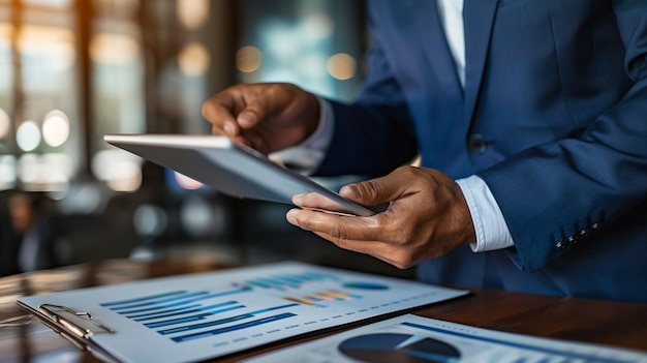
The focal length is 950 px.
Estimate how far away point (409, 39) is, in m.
1.099
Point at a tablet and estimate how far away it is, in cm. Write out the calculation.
Location: (227, 168)
Edge pixels: (103, 137), (374, 213)
Size in pixels = sqrt((374 - 103)^2 + (213 - 137)^2) = 281 px
Real size: about 23.0 cm
Distance from the camera = focal length * real size / size in pixels = 950 * 23.0 / 281 = 77.8 cm
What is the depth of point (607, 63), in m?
0.967
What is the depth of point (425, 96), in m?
1.108
